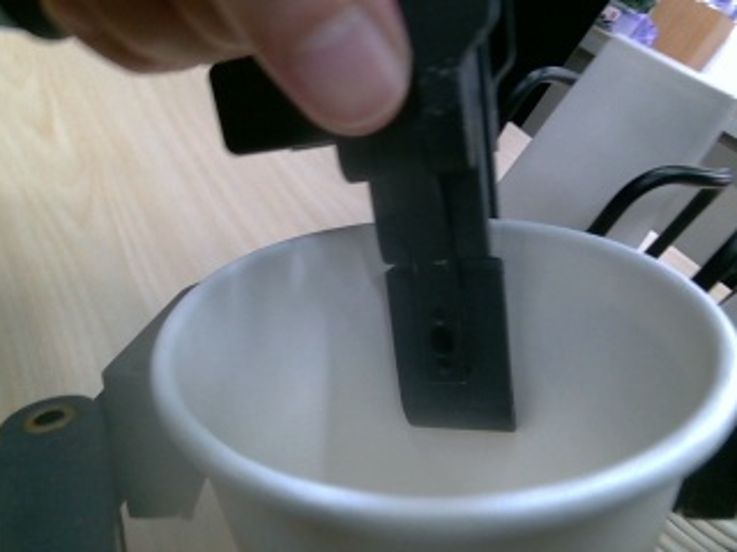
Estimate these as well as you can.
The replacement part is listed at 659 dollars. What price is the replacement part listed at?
659 dollars
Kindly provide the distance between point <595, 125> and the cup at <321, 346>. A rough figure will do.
15cm.
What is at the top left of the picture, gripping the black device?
It is a person's hand, with the fingers in view.
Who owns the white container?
The photo doesn't show who owns it, so I can't tell.
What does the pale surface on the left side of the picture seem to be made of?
It seems to be made of light wood or a wood-look material.
